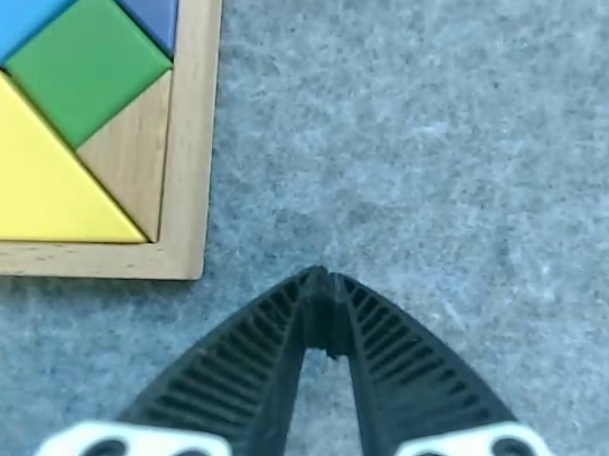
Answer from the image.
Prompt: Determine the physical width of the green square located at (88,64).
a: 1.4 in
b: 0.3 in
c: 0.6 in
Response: a

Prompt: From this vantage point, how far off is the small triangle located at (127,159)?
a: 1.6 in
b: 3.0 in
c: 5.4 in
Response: c

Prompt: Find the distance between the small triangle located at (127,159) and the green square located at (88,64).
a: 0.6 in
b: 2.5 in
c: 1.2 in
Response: c

